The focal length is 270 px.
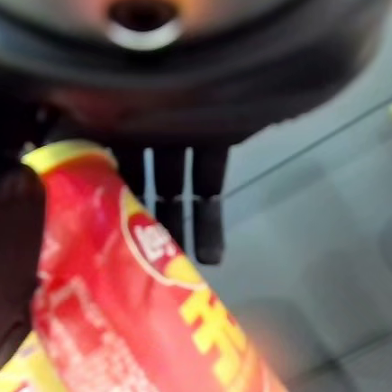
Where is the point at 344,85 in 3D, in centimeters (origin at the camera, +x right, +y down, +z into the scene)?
(3.3, -2.5, 6.7)

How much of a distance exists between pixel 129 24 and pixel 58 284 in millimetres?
66

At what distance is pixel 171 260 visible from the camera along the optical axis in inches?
3.23

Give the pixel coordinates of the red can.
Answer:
(145, 317)

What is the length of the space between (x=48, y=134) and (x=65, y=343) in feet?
0.196

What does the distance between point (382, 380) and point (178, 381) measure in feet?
0.936

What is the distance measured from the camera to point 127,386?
7.3 cm

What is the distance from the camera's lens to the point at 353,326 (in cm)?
30.8

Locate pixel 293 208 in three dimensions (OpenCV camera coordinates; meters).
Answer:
(0.110, 0.015, 0.328)

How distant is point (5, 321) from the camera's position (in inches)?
2.73

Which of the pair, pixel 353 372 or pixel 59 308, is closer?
pixel 59 308

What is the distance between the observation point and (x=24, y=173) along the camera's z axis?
0.193 ft

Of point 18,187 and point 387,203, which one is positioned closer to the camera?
point 18,187

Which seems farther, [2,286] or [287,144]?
[287,144]

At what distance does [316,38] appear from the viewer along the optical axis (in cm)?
5.3

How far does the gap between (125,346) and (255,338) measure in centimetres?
28.2

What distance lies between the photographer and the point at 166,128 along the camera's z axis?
73 millimetres

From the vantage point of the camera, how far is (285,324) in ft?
1.026
